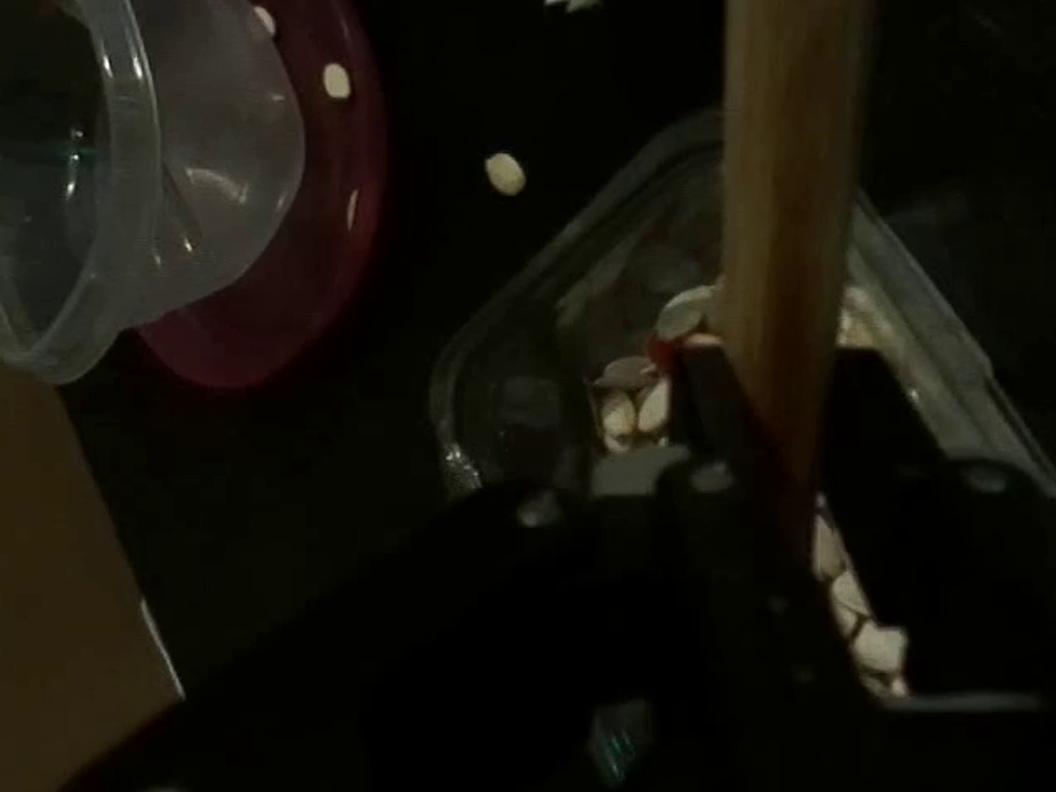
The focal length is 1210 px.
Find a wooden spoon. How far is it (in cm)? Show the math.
Pixel: (796, 89)
Opposite edges: (724, 101), (864, 105)
Size in pixels = √((864 - 724)² + (105 - 101)²) = 140 px
True size ≈ 1.5 cm
Distance = focal length · true size / size in pixels = 1210 · 1.5 / 140 = 13.0 cm
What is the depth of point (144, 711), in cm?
53.8
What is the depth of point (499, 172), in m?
0.41
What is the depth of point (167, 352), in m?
0.51
